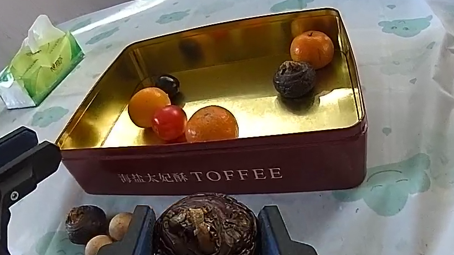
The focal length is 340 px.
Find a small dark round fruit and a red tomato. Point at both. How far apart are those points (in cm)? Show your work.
Small dark round fruit: at (295, 78), depth ≈ 27.8 cm
Red tomato: at (169, 120), depth ≈ 28.6 cm
Offset in the image plane ≈ 11.2 cm
Depth offset = 28.6 - 27.8 = 0.8 cm
Straight-line distance = sqrt(offset in the image plane^2 + depth offset^2) = sqrt(11.2^2 + 0.8^2) = 11.2 cm
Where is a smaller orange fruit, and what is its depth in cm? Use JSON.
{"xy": [313, 48], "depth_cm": 29.5}
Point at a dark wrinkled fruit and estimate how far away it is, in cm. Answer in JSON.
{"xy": [206, 238], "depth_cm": 10.2}
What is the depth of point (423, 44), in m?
0.280
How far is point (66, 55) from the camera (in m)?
0.505
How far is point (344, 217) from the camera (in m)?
0.191
